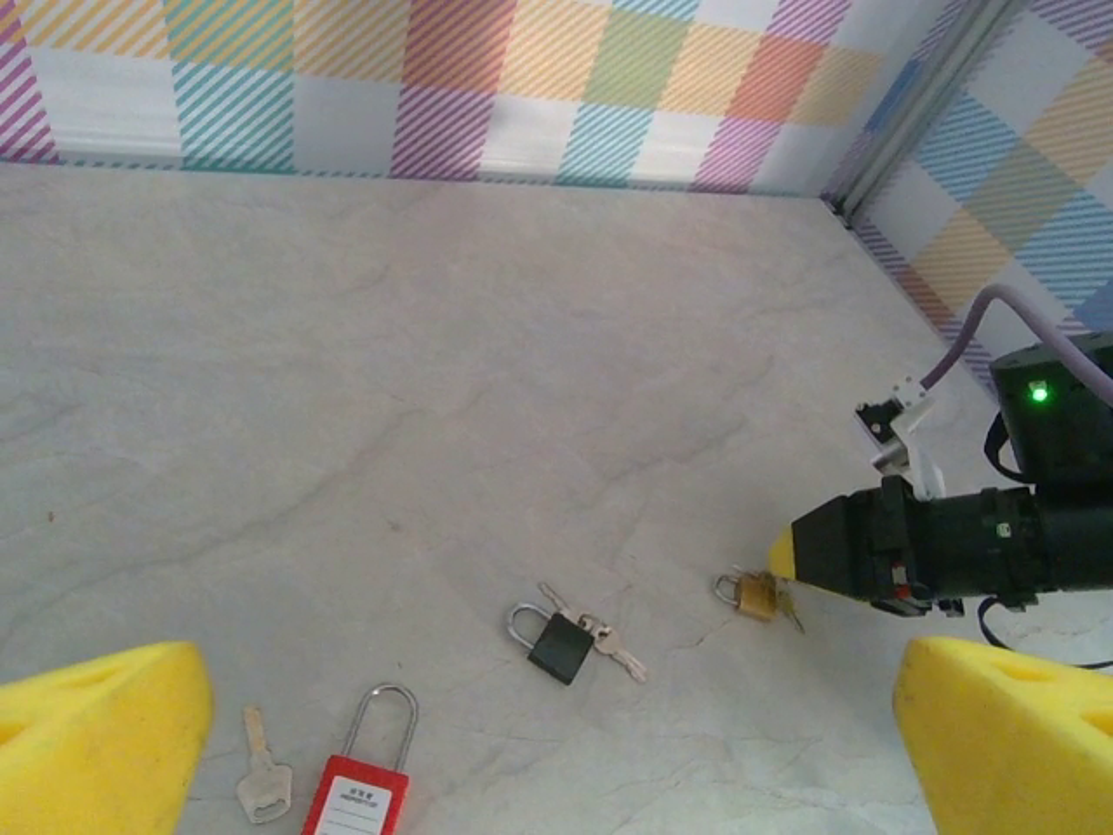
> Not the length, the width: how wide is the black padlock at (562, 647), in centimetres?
About 3.1 cm.
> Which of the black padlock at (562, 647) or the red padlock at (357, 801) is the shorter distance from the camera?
That's the red padlock.
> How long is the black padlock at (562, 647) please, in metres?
around 0.050 m
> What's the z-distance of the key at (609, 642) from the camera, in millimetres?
Looks like 405 mm.
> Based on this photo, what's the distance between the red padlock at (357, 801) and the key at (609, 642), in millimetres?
approx 163 mm
